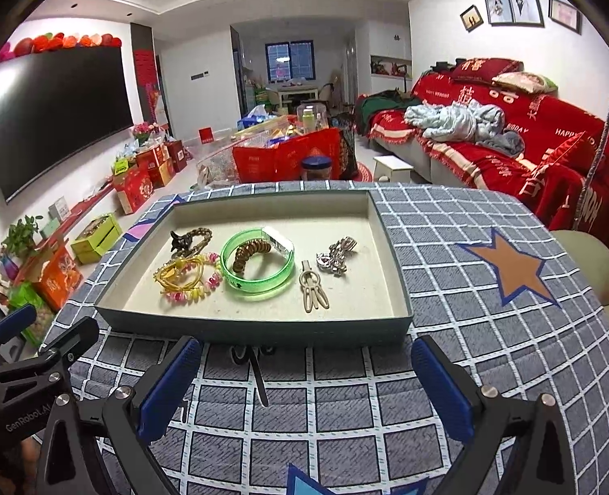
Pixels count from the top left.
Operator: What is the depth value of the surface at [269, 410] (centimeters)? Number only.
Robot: 14.3
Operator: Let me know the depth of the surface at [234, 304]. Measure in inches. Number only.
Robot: 8.7
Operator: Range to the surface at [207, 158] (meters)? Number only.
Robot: 0.665
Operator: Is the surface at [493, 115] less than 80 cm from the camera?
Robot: no
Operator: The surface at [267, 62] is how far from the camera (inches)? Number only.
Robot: 184.3
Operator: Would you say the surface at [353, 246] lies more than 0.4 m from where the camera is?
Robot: no
